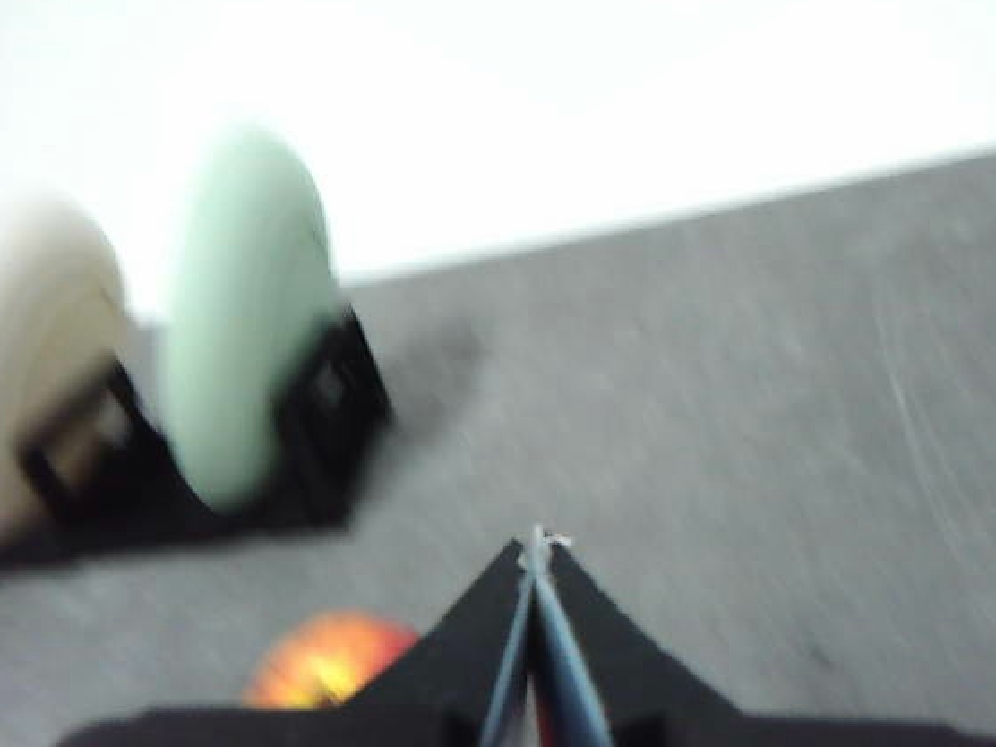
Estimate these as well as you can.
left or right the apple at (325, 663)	Left
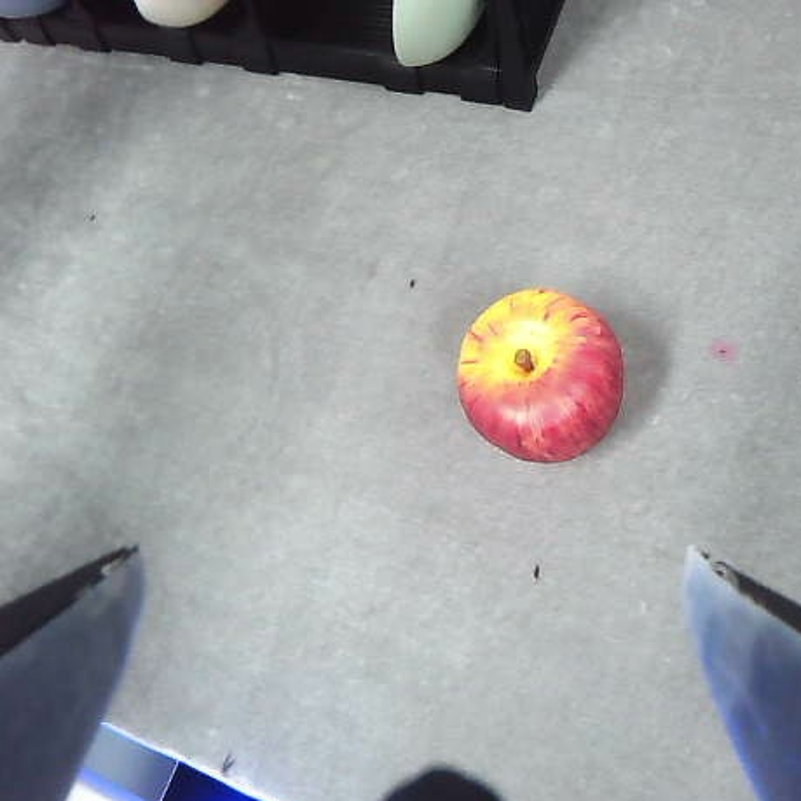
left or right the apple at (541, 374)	Right
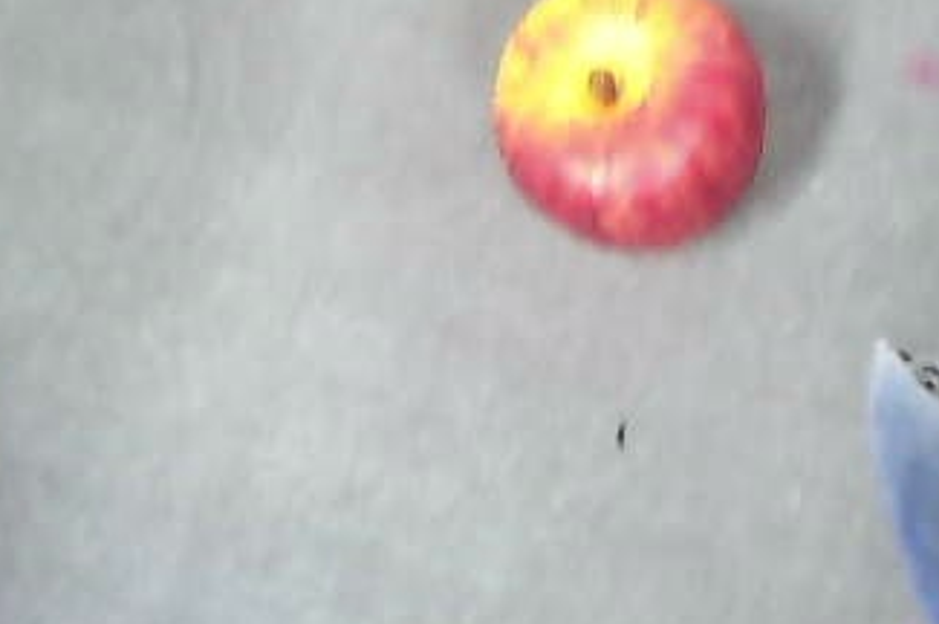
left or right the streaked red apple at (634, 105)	Right
